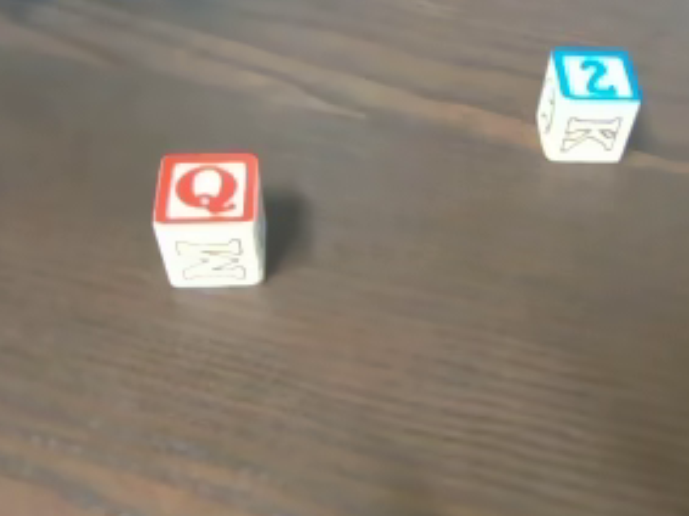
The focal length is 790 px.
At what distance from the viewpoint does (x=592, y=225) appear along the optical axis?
0.918 ft

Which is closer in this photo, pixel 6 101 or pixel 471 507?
pixel 471 507

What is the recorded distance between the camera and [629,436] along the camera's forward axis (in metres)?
0.23

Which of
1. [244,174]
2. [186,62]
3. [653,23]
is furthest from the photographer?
[653,23]

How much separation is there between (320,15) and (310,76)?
0.143 feet

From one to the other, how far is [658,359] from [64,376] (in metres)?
0.18

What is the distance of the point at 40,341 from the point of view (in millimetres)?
251

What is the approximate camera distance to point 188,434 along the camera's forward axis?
23.0 cm

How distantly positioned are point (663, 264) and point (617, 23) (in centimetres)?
14.6

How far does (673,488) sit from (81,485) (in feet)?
0.54

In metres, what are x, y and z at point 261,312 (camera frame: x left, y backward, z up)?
(0.025, -0.257, -0.018)

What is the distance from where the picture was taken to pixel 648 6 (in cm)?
37.0

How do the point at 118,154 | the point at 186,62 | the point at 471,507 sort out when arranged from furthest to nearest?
1. the point at 186,62
2. the point at 118,154
3. the point at 471,507

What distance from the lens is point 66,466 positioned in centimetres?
22.4

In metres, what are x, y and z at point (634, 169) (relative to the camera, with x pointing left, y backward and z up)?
(-0.113, -0.299, 0.035)

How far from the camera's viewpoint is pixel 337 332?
0.25m

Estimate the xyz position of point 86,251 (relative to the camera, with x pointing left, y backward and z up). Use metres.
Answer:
(0.084, -0.274, 0.002)

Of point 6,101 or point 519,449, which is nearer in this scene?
point 519,449

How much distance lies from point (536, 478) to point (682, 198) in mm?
133

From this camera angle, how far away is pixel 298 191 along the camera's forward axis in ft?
0.96

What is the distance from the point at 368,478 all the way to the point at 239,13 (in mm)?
226

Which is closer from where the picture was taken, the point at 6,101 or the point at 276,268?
the point at 276,268

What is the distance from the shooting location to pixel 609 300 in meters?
0.26
